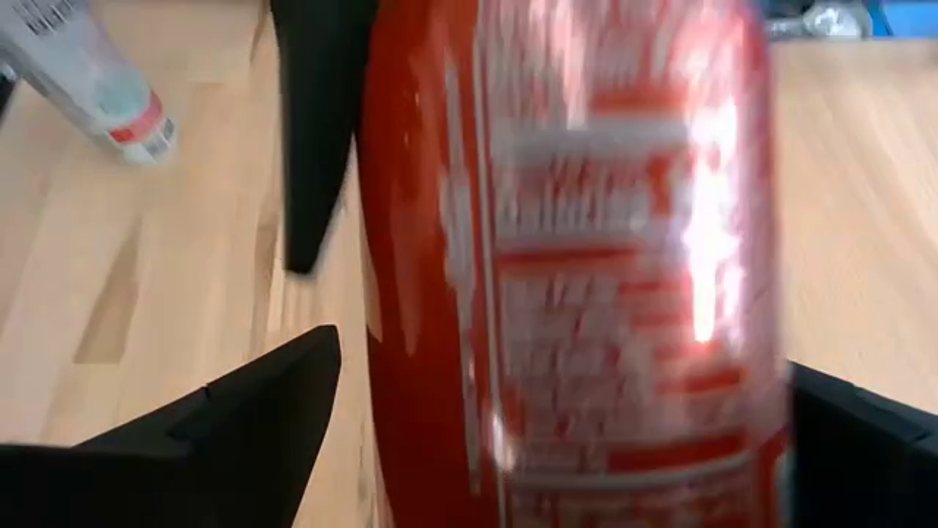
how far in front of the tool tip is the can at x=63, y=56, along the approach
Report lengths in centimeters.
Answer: 21.2
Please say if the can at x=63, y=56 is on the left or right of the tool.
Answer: left
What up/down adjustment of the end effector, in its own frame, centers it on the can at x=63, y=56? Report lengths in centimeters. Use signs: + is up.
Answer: 7.3
